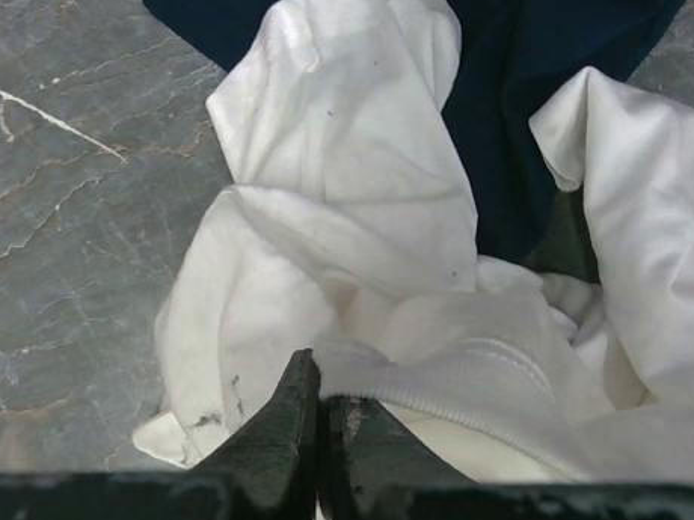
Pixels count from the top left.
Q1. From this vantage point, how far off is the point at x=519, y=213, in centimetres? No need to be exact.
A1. 26 cm

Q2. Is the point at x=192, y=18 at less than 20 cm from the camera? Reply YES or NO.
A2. NO

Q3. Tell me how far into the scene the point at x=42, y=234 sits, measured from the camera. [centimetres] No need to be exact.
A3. 28 cm

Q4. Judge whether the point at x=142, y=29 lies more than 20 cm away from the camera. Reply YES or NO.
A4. YES

